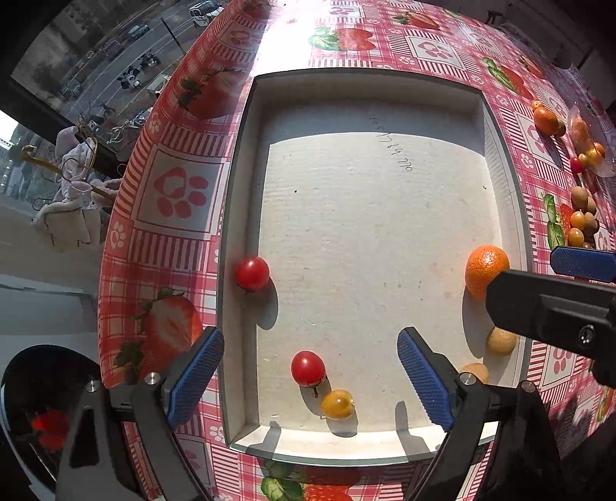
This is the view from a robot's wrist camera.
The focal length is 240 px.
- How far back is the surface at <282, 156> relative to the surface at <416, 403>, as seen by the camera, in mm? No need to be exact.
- About 39 millimeters.
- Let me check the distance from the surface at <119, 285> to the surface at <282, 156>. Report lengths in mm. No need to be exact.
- About 163 millimeters.
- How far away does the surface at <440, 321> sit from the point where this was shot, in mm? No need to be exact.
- About 150 millimeters.
